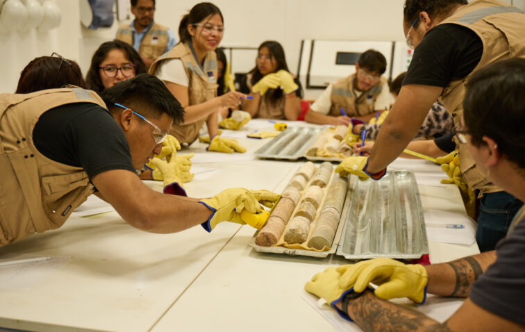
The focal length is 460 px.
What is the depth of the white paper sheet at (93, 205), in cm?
206.6
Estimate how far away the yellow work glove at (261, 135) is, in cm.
374.0
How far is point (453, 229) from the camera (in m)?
1.83
